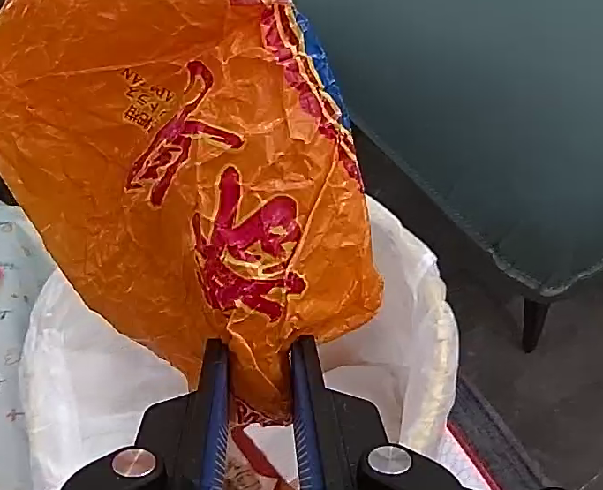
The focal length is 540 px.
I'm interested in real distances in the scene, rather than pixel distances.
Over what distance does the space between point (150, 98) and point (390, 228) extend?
19.9 cm

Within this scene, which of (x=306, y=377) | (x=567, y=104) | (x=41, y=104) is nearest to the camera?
(x=306, y=377)

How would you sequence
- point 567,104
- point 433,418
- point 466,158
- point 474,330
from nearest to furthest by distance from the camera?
point 433,418, point 567,104, point 466,158, point 474,330

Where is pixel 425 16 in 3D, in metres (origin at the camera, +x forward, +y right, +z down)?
(0.520, 0.130, -0.233)

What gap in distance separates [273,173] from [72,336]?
0.877ft

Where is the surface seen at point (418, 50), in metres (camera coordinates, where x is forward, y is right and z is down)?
(0.508, 0.117, -0.189)

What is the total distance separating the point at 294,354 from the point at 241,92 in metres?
0.06

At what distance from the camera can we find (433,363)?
24.9 cm

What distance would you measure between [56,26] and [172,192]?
0.169ft

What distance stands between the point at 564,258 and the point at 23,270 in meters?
0.45

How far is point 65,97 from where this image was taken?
0.401 feet

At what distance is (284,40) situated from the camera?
11.2 cm

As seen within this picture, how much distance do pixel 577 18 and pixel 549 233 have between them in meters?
0.23

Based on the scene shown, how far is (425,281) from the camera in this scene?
27.1 cm

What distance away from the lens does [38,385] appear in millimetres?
292

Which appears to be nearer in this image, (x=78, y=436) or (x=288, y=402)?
(x=288, y=402)

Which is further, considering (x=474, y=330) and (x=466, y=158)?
(x=474, y=330)

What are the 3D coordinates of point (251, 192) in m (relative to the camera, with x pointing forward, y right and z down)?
(0.109, -0.010, -0.010)

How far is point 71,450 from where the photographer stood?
0.891ft

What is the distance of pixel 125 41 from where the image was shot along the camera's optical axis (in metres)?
0.11

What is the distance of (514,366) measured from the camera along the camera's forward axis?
684mm

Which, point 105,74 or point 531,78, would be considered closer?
point 105,74

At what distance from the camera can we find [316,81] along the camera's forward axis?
4.52 inches
